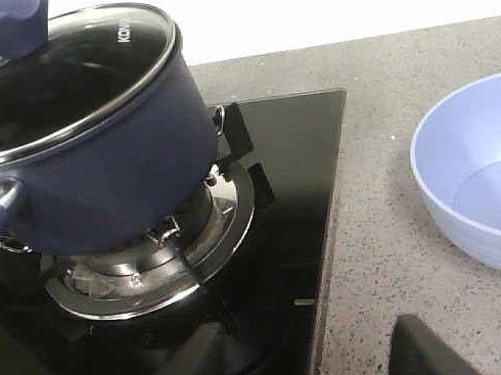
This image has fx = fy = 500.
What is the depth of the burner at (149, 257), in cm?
36.5
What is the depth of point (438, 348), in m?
0.095
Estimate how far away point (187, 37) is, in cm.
58.9
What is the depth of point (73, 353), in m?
0.344
